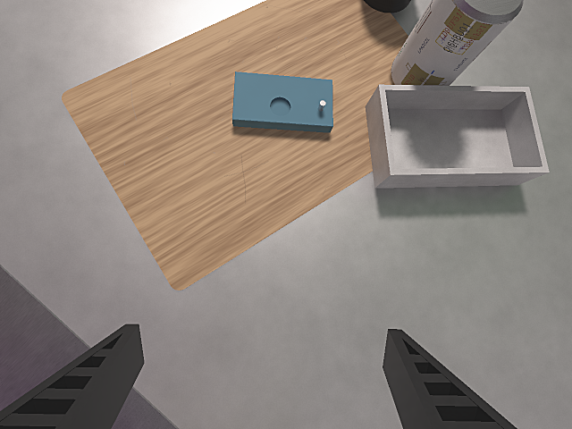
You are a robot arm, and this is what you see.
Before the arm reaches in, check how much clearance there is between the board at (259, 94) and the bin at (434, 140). 1.6 inches
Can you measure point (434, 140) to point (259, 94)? 7.6 inches
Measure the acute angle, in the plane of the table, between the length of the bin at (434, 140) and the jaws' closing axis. 4 deg
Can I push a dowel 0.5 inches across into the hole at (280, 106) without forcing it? yes
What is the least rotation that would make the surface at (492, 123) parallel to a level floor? 0 deg
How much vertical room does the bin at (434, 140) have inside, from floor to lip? 1.4 inches
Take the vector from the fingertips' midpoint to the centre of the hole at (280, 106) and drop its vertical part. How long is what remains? 8.1 inches
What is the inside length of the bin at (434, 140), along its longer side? 5.9 inches
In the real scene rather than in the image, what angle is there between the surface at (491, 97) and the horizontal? 90 deg
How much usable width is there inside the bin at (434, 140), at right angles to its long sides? 3.2 inches
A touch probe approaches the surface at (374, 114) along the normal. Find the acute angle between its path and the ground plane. 0 deg
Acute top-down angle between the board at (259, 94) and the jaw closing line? 0 deg
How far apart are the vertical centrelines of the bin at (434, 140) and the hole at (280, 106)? 7.1 inches
